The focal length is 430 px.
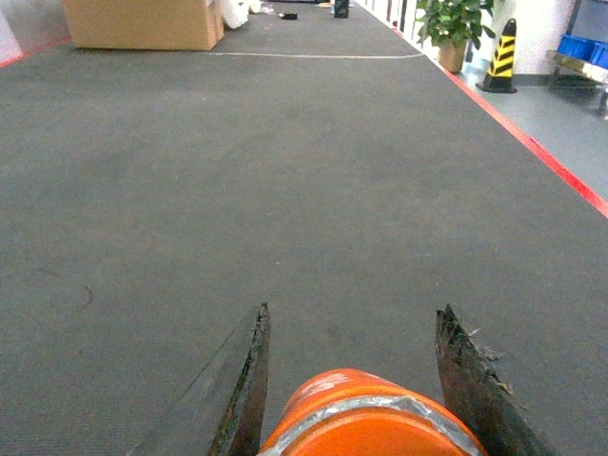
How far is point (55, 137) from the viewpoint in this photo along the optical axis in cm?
82.6

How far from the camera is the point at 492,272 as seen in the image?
0.49 m

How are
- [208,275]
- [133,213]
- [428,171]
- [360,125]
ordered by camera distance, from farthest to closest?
[360,125] > [428,171] > [133,213] > [208,275]

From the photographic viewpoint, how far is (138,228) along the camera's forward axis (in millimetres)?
560

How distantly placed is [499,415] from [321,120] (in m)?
0.90

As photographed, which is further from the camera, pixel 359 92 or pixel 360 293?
pixel 359 92

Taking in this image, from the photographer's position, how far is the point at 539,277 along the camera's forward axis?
48.2 cm

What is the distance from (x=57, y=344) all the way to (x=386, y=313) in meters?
0.31

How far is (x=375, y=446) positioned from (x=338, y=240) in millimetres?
480

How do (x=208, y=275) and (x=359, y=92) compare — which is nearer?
(x=208, y=275)

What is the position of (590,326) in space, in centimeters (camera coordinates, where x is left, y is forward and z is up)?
(-28.2, 41.6, -9.8)

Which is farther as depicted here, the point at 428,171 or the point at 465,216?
the point at 428,171

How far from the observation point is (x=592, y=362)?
1.245ft

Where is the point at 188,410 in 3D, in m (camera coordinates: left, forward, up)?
(0.018, 0.069, -0.029)

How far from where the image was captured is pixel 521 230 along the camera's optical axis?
1.856 ft

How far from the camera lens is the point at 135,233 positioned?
1.802 feet

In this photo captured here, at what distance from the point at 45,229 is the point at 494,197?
623mm

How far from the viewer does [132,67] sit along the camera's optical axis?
1.30 m

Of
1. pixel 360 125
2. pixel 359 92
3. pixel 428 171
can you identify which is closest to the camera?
pixel 428 171

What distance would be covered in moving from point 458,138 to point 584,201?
27.7 centimetres

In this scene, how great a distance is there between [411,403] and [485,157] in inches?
30.89

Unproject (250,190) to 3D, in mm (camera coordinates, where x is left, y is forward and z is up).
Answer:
(80, 653, 55)

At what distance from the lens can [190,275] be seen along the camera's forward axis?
48.1 cm
